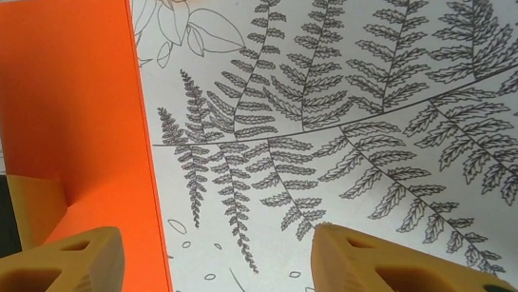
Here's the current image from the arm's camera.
Euclidean distance, fingertips → the orange sheet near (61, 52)? -> 13.0 centimeters
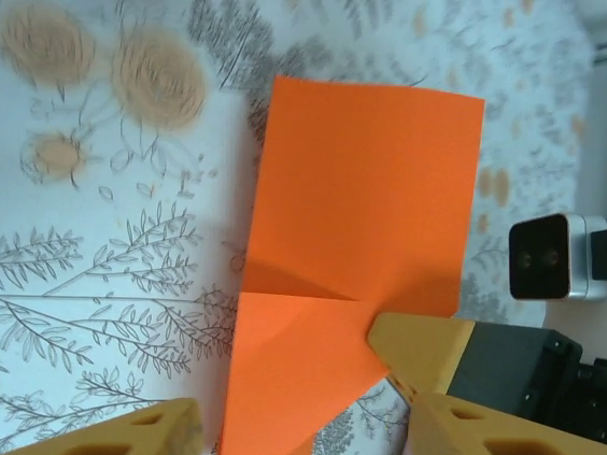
Euclidean distance, fingertips → the orange sheet near (367, 178)? -> 11.8 centimeters
